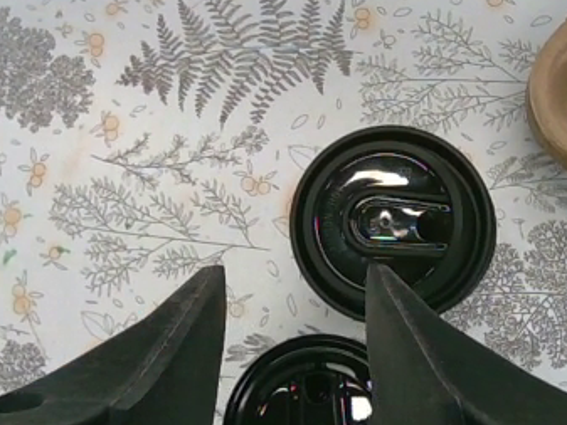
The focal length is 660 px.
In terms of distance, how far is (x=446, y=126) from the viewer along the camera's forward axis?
0.381 meters

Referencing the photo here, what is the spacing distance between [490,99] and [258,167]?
14.4 centimetres

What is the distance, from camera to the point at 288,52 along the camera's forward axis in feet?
1.349

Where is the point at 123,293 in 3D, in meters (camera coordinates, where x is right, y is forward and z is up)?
(-0.102, 0.426, -0.051)

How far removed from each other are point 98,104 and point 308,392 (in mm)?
244

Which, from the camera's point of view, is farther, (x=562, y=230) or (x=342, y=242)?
(x=562, y=230)

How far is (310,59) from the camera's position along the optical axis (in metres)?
0.407

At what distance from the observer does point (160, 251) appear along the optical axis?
1.384 ft

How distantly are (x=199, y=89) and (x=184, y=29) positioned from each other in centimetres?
4.3

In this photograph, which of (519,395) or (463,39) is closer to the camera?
(519,395)

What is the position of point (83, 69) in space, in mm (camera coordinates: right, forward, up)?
(-136, 450, 97)

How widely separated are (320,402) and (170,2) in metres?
0.276

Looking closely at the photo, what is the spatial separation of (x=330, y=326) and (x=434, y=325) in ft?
0.946

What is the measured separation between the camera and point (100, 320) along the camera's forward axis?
0.429 meters

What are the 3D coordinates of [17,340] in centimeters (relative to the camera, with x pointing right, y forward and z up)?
(-17.6, 44.3, -8.5)

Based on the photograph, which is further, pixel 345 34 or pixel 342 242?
pixel 345 34

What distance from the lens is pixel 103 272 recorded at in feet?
1.415

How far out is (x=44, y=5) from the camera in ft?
1.520

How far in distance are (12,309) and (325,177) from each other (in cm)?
26.7

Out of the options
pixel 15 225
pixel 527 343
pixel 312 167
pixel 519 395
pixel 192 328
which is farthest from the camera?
pixel 15 225

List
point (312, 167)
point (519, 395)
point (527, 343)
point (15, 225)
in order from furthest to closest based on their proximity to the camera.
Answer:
point (15, 225), point (527, 343), point (312, 167), point (519, 395)

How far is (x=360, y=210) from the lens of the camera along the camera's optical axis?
0.283 metres

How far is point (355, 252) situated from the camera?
11.13 inches
